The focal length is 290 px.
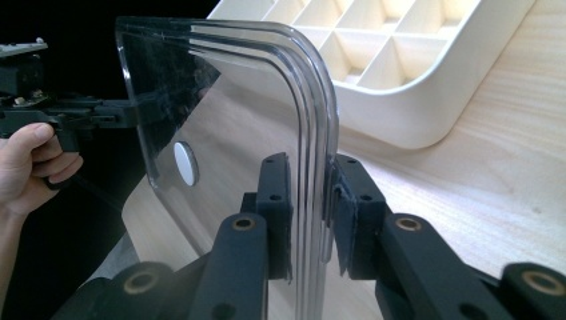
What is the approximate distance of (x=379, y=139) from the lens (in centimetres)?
22.2

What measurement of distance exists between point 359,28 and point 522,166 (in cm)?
17.2

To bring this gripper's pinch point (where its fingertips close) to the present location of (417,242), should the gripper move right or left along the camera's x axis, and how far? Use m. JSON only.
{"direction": "right", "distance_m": 0.021}

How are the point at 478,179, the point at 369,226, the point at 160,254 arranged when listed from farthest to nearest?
the point at 160,254
the point at 478,179
the point at 369,226

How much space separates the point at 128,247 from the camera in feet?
4.638

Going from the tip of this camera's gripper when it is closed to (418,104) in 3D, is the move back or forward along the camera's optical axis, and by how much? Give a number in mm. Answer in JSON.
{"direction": "forward", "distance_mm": 47}

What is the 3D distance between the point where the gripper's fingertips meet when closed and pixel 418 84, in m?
0.081

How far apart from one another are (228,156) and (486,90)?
0.186 metres

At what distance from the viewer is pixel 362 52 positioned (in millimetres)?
247

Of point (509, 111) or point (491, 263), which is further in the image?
point (509, 111)

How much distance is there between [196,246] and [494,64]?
0.295 metres

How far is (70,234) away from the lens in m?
1.142

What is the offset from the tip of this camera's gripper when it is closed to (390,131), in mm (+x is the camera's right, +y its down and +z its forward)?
(64, -25, 83)

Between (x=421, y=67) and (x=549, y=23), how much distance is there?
8.4 centimetres

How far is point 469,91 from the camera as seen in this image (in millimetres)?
190

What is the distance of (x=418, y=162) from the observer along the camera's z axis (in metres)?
0.202

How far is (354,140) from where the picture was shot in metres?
0.240

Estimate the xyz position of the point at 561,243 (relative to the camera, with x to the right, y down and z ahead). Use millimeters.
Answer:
(139, 42, 144)

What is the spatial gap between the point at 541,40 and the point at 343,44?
5.36 inches

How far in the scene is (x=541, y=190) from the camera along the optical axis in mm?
158

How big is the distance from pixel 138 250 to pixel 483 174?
348mm

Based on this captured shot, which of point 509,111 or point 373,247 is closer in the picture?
point 373,247

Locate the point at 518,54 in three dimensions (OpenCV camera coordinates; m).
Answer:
(0.164, -0.073, 0.199)

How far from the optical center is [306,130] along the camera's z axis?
0.312 feet

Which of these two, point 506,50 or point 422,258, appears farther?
point 506,50

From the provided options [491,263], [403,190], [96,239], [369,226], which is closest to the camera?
[369,226]

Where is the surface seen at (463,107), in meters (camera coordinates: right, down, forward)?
(0.124, -0.035, 0.196)
